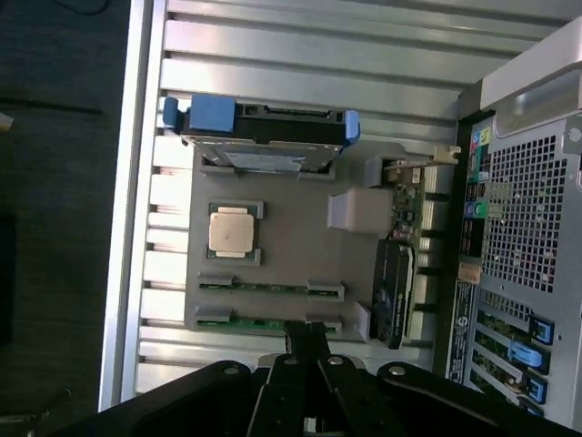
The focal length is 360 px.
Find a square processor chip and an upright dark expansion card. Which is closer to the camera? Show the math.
Square processor chip: at (228, 228), depth ≈ 35.1 cm
Upright dark expansion card: at (393, 290), depth ≈ 30.4 cm
Comparison: 30.4 < 35.1
Closer: upright dark expansion card
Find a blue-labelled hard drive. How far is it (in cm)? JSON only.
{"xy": [264, 136], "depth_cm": 21.8}
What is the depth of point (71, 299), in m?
1.20
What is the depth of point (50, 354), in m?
1.20
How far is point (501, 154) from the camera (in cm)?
30.8
